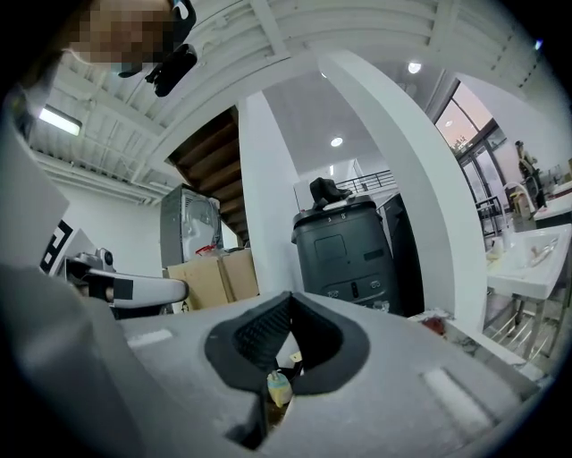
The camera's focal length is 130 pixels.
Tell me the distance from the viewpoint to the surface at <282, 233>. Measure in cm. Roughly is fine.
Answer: 109 cm.
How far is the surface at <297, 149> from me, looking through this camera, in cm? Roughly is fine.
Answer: 538 cm.
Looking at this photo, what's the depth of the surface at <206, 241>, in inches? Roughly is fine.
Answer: 51 in.
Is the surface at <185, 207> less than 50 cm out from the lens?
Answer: Nope.
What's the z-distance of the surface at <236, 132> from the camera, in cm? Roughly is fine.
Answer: 148 cm.
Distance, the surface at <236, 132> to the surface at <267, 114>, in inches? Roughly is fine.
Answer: 31 in.
